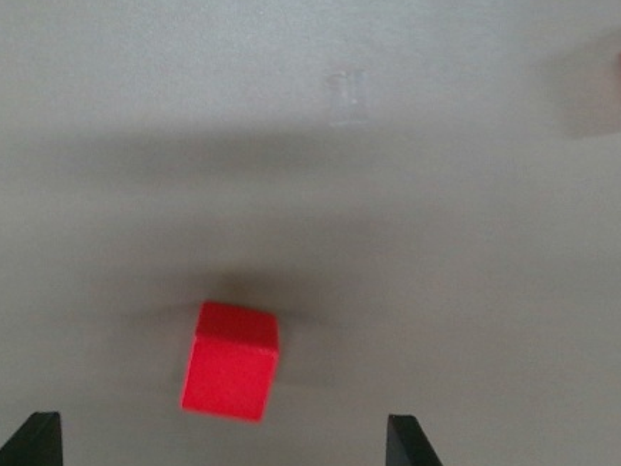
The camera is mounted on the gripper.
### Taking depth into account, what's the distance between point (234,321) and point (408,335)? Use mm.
approximately 117 mm

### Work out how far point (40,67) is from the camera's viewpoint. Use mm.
approximately 300 mm

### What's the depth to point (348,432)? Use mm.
approximately 389 mm

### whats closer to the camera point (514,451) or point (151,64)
point (151,64)

